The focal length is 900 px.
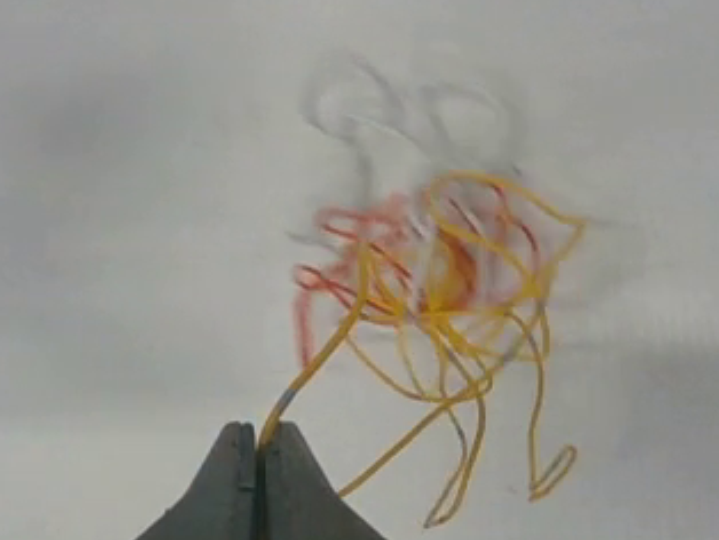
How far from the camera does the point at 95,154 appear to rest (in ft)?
1.379

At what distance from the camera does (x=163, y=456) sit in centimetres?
39.5

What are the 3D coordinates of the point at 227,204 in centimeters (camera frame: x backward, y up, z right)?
(-38.5, 2.8, -5.7)

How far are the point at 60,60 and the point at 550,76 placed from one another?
24.1cm

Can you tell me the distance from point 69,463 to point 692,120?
0.309 m

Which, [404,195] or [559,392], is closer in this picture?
[559,392]

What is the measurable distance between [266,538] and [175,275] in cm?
31.0

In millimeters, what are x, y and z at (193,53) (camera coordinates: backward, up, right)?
(-397, 95, -74)

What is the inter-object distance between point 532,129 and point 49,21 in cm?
25.1

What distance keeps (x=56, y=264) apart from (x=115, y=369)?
64 millimetres

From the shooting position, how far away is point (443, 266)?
0.339 meters

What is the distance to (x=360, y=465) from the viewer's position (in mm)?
352

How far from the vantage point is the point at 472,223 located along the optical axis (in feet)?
1.100

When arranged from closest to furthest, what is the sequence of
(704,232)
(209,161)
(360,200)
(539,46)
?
(704,232), (539,46), (360,200), (209,161)

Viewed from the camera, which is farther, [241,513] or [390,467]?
[390,467]

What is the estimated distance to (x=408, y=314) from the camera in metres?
0.345

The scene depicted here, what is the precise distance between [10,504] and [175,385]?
0.128 meters

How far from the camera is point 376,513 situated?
34.8cm

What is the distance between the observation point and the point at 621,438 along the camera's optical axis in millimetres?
309

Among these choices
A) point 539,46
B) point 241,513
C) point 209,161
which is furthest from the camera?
point 209,161

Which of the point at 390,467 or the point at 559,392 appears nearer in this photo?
the point at 559,392

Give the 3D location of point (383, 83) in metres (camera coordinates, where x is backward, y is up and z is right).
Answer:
(-0.354, 0.072, 0.009)

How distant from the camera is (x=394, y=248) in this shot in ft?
1.145
